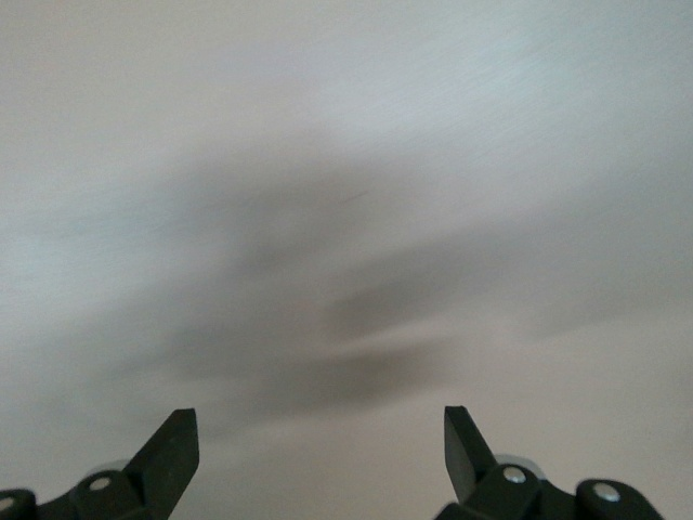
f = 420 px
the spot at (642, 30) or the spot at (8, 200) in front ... the spot at (642, 30)
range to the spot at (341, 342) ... 21 centimeters
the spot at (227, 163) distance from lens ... 19 centimeters
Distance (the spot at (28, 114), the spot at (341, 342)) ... 18 centimeters
